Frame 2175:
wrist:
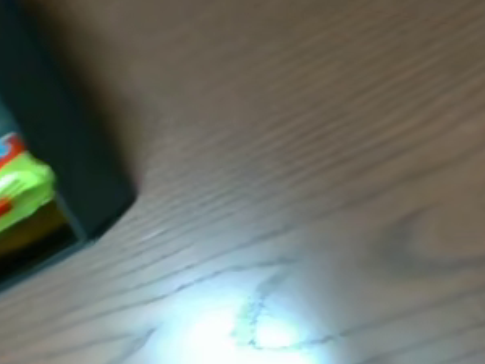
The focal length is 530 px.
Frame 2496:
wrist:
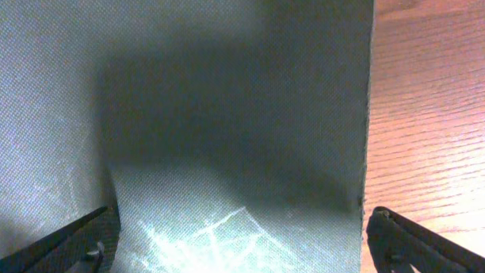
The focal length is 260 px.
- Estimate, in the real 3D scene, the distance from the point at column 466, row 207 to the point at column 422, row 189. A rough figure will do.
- About 4 cm.
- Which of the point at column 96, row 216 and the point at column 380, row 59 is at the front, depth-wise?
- Going with the point at column 96, row 216.
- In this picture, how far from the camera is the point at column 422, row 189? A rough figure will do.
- Maybe 19 cm.
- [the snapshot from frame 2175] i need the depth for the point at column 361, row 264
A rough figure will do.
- The depth is 29 cm.
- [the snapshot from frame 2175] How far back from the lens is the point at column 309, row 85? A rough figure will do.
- The point at column 309, row 85 sits about 27 cm away.
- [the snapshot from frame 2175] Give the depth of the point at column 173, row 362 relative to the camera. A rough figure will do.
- That's 30 cm.
